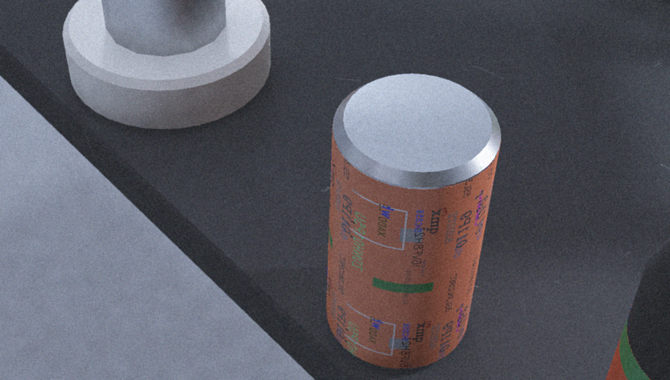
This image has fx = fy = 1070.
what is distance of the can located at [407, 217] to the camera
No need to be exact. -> About 16 inches.
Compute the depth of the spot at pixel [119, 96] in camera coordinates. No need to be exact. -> About 23 inches.
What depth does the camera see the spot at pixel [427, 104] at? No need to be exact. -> About 17 inches.
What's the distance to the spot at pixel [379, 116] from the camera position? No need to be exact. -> About 16 inches.
